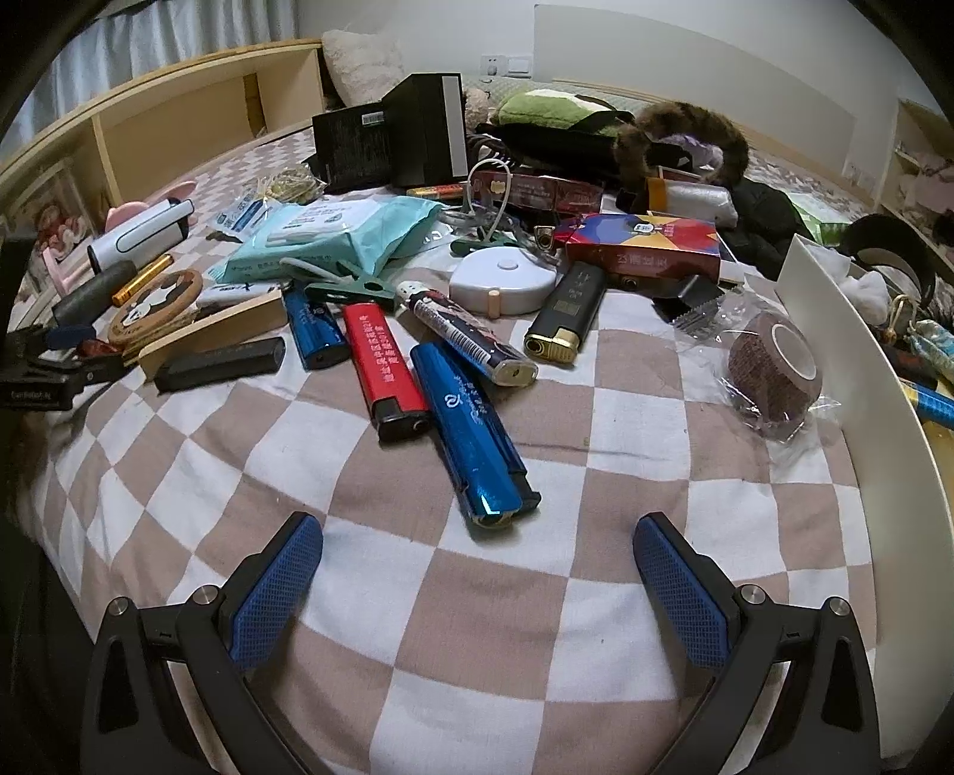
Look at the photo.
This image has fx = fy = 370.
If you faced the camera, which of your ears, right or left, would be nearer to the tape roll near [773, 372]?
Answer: Left
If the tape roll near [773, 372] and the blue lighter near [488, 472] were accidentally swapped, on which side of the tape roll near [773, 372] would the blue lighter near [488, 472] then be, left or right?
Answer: Right
